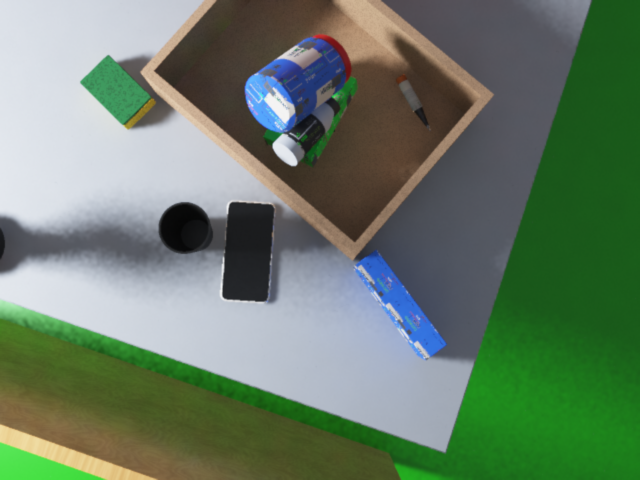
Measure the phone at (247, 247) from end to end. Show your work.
Actual size ≈ 15.3 cm
Edges: (244, 301), (251, 201)
Size in the image = √((251 - 244)² + (301 - 201)²) = 100 px
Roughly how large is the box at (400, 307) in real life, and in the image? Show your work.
Actual size ≈ 16.7 cm
Edges: (364, 258), (435, 353)
Size in the image = √((435 - 364)² + (353 - 258)²) = 119 px
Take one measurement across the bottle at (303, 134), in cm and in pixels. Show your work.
Actual size ≈ 11.5 cm
Edges: (281, 158), (336, 102)
Size in the image = √((336 - 281)² + (158 - 102)²) = 78 px
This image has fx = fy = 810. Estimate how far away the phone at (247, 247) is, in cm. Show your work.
Depth = focal length × actual size / size in the image = 810 × 15.3 / 100 = 123.9 cm
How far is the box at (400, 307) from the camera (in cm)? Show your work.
Depth = focal length × actual size / size in the image = 810 × 16.7 / 119 = 113.7 cm
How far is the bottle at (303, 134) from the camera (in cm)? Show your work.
Depth = focal length × actual size / size in the image = 810 × 11.5 / 78 = 119.4 cm
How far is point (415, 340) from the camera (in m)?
1.143
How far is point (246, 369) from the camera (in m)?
1.234
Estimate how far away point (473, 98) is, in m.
1.178
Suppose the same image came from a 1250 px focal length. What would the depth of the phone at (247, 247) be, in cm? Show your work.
Depth = focal length × actual size / size in the image = 1250 × 15.3 / 100 = 191.2 cm
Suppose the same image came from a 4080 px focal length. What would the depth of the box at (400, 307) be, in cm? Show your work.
Depth = focal length × actual size / size in the image = 4080 × 16.7 / 119 = 572.6 cm
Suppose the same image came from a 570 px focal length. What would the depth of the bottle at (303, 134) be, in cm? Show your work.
Depth = focal length × actual size / size in the image = 570 × 11.5 / 78 = 84.0 cm
